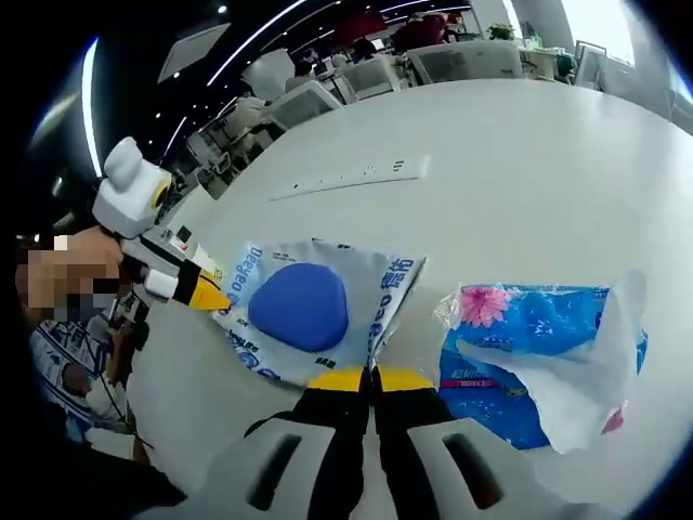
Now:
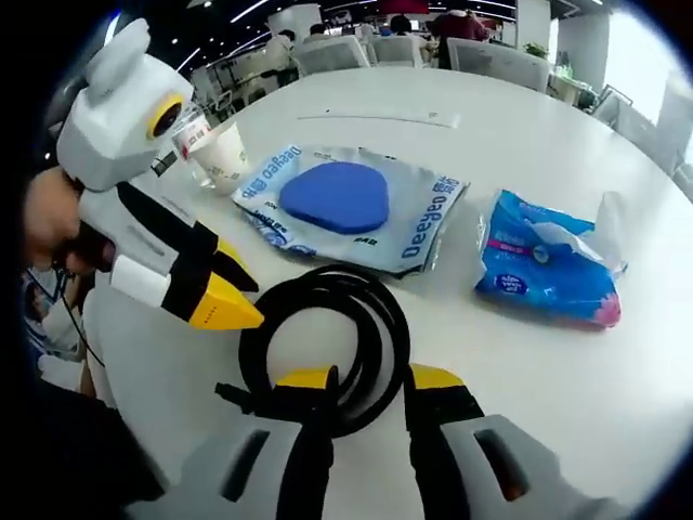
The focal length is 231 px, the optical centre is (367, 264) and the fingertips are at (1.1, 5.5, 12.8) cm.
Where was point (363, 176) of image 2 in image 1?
[317, 278]
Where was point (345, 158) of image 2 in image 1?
[301, 257]
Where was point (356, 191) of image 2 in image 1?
[312, 300]
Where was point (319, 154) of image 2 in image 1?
[278, 254]
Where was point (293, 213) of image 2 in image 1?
[263, 330]
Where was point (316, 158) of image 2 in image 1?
[276, 260]
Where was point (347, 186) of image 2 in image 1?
[301, 299]
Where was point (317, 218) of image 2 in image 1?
[283, 334]
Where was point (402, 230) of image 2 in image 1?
[357, 341]
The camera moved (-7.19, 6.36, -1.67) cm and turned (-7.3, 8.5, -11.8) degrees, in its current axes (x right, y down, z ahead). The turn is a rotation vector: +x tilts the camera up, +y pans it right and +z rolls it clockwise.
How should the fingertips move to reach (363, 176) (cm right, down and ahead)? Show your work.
Same point in image 1: (317, 278)
Lens distortion: small
Corrected for the turn = (317, 278) rotated by (7.3, -8.5, 11.8) degrees = (281, 234)
Shift in x = 281 - 363 = -82 px
Pixels from centre = 281 - 367 = -86 px
Depth = (focal length * move right - pixels from centre * move ahead) / shift = (231 * (-7.19) - (-86) * (-1.67)) / (-82) = (-1660.89 - 143.62) / (-82) = -1804.51 / (-82) = 22.0 cm
Right of the camera: about -0.4 cm
Down from the camera: about -8.9 cm
From the fingertips = (right, down, depth) - fingertips = (-0.4, -8.9, 22.0) - (1.1, 5.5, 12.8) = (-1.5, -14.4, 9.2) cm
Is that point where the fingertips would close? no
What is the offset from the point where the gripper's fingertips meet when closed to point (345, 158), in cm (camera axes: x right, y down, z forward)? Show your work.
Same point in image 1: (301, 257)
Lens distortion: small
Corrected for the turn = (301, 257) rotated by (7.3, -8.5, 11.8) degrees = (267, 208)
Shift in x = 267 - 345 = -78 px
Pixels from centre = 267 - 367 = -100 px
Depth = (focal length * move right - pixels from centre * move ahead) / shift = (231 * (-7.19) - (-100) * (-1.67)) / (-78) = (-1660.89 - 167) / (-78) = -1827.89 / (-78) = 23.4 cm
Right of the camera: about -2.4 cm
Down from the camera: about -11.7 cm
From the fingertips = (right, down, depth) - fingertips = (-2.4, -11.7, 23.4) - (1.1, 5.5, 12.8) = (-3.5, -17.2, 10.6) cm
Is that point where the fingertips would close? no
